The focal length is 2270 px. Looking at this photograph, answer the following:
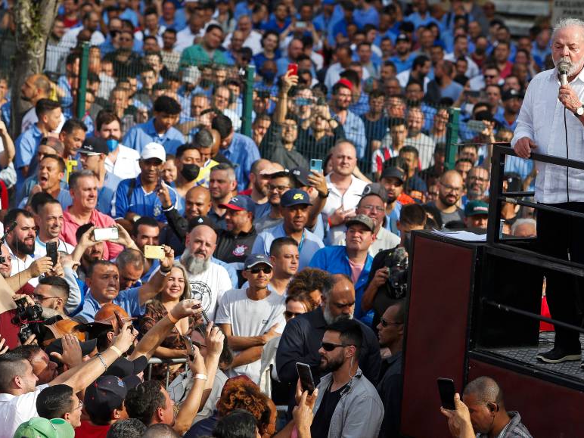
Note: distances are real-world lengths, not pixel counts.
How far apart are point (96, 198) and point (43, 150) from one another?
6.71ft

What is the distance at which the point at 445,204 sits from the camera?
2476 cm

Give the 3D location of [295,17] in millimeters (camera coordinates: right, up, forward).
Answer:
(61, 3627, 41001)

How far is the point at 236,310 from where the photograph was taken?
19653 mm

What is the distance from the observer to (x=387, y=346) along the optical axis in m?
17.4

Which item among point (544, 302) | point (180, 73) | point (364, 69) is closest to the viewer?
point (544, 302)

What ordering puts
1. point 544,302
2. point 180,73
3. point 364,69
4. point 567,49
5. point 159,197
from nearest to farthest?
1. point 567,49
2. point 544,302
3. point 159,197
4. point 180,73
5. point 364,69

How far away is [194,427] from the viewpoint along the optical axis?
14.1m

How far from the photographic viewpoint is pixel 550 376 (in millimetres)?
13073

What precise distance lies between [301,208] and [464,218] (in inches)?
106

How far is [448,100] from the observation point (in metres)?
33.5

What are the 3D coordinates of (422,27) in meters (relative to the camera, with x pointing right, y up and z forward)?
(2.26, 3.32, 39.45)

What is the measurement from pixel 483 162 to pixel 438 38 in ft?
38.1

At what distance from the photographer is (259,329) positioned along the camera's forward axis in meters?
19.4

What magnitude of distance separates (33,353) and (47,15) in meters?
15.3

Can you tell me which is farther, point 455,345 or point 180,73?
point 180,73

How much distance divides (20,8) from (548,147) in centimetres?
1753

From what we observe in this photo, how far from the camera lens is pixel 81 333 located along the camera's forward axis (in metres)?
17.2

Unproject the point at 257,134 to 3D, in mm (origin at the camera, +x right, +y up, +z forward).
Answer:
(-443, 1090, 29263)

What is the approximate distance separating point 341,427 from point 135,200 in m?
9.91

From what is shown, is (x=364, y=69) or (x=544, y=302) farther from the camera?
(x=364, y=69)

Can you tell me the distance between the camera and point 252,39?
39809 mm

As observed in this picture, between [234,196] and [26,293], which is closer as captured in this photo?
[26,293]
